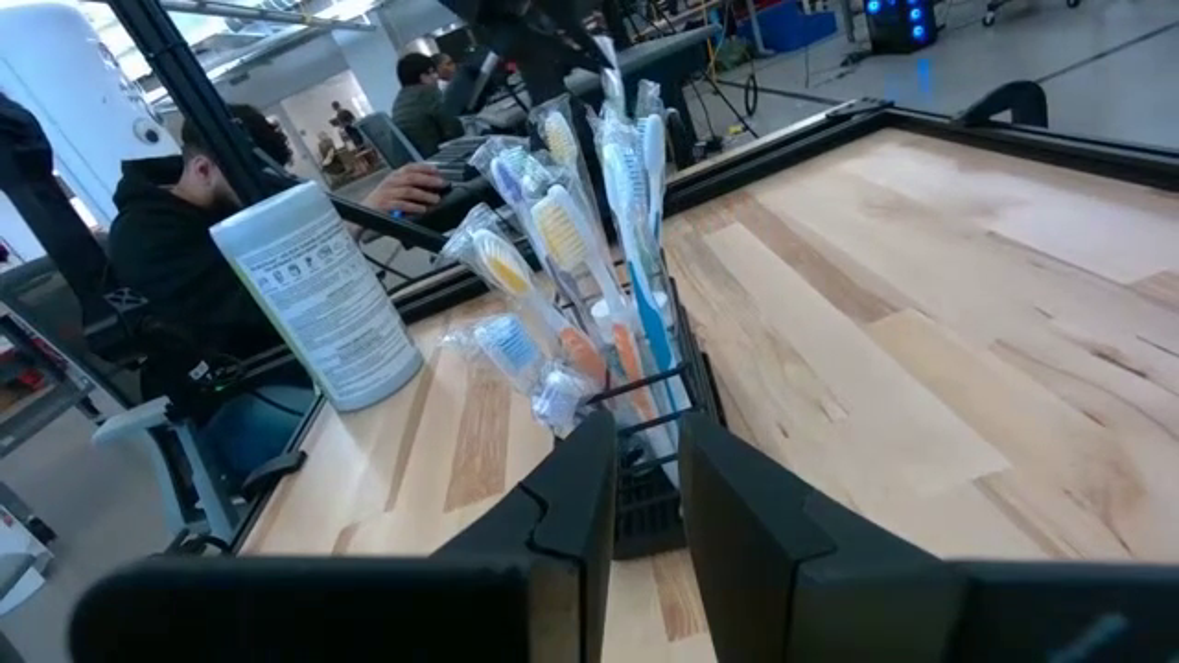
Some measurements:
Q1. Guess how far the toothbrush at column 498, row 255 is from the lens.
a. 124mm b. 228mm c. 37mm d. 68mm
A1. b. 228mm

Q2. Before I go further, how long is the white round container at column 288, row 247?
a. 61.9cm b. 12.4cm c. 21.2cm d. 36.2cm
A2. c. 21.2cm

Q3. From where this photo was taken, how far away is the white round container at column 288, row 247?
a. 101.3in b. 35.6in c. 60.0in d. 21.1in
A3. d. 21.1in

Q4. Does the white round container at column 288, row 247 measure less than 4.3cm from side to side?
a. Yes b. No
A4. b. No

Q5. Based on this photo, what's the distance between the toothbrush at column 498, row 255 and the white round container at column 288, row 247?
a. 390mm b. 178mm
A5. a. 390mm

